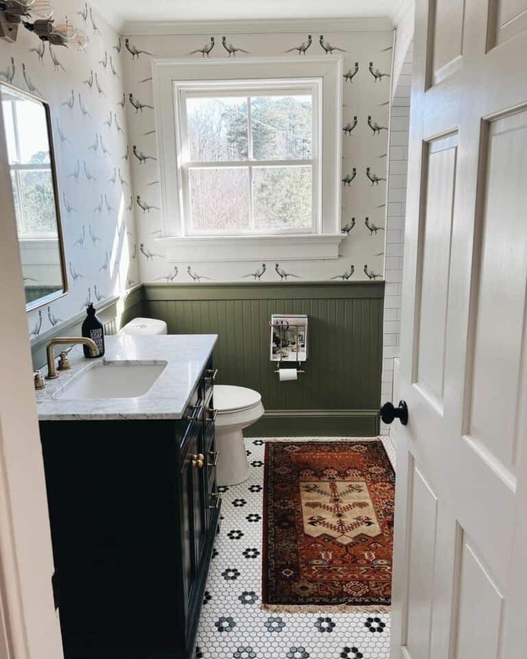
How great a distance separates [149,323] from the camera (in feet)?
10.3

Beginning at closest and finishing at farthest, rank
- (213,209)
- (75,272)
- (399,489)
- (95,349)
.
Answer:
1. (399,489)
2. (95,349)
3. (75,272)
4. (213,209)

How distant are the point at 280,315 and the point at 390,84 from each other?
1.46 m

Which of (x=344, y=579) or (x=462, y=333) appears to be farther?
(x=344, y=579)

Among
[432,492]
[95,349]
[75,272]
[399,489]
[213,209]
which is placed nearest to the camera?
[432,492]

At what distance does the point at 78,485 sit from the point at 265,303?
2.02 metres

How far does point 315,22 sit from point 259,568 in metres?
2.80

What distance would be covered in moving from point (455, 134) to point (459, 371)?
47 centimetres

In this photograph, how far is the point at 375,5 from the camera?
2895 mm

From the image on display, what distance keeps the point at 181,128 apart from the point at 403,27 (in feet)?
4.32

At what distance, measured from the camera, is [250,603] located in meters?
2.12

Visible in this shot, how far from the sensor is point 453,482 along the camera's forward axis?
113cm

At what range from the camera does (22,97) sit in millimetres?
1928

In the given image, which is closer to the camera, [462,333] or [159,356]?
[462,333]

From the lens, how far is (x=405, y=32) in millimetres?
2838

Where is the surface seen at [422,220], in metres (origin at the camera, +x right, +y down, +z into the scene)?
(0.37, -0.26, 1.31)

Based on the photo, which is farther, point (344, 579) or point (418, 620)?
point (344, 579)

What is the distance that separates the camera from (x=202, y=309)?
3.47 metres

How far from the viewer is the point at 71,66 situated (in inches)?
94.4

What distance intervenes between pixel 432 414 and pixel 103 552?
3.41 feet

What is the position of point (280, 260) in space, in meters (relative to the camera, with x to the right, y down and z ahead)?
(0.10, -0.42, 3.38)

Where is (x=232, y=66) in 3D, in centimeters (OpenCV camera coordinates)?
(-17, -148, 313)

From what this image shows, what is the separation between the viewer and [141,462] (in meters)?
1.58
